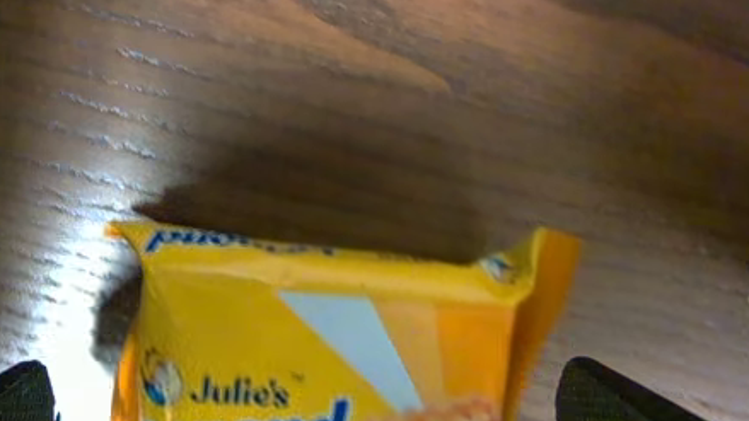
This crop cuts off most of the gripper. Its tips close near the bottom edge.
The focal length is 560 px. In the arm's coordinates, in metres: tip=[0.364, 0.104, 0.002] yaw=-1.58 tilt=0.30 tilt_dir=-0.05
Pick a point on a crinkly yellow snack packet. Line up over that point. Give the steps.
Crinkly yellow snack packet: at (326, 363)
Going straight down, the gripper lands at: (295, 405)
Offset right in the image ≈ 0.005 m
Offset up in the image ≈ 0.012 m
Image right, in the arm's axes = (cos(yaw), sin(yaw)) = (cos(-1.58), sin(-1.58)) = (-0.009, -1.000)
Image up, in the arm's axes = (-sin(yaw), cos(yaw)) = (1.000, -0.009)
Move = offset right · image right + offset up · image up = 0.005 · (-0.009, -1.000) + 0.012 · (1.000, -0.009) = (0.012, -0.005) m
Goal = tip + move = (0.364, 0.104) + (0.012, -0.005) = (0.376, 0.099) m
Distance to move = √(0.012² + (-0.005)²) = 0.013 m
Lined up before moving (within 0.02 m)? 0.013 < 0.02, so yes
